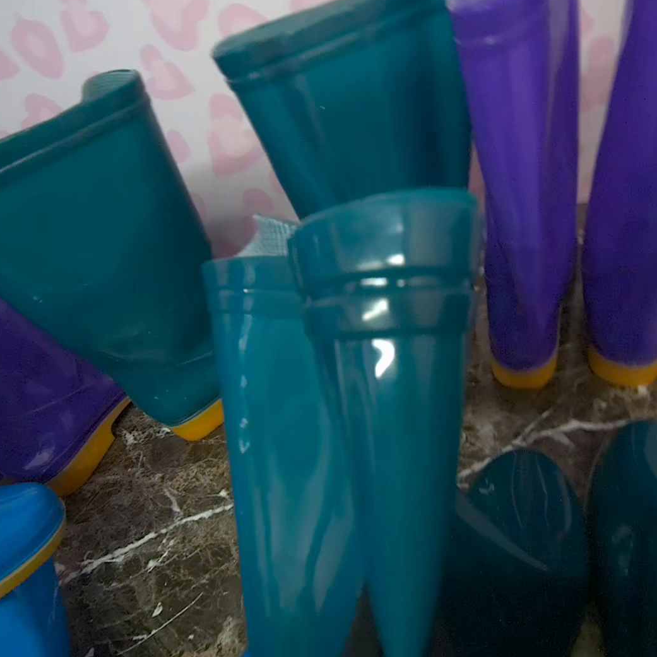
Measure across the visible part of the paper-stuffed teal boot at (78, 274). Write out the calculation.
True span ≈ 22.5 cm
Endpoints: (9, 135), (149, 414)
Span in pixels = √((149 - 9)² + (414 - 135)²) = 312 px
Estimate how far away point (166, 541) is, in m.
0.362
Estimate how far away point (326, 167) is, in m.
0.261
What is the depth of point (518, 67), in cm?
19.8
